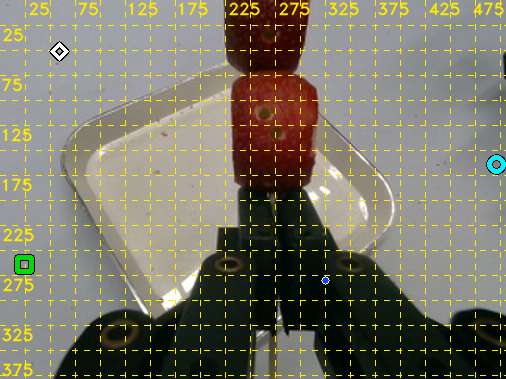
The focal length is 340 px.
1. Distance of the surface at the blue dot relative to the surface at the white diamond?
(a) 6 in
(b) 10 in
b
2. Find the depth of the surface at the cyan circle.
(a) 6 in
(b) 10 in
b
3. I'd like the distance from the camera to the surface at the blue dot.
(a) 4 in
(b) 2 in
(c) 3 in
c
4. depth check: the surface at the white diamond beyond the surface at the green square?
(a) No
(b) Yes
b
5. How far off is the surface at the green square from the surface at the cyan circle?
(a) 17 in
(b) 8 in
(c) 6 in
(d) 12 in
d
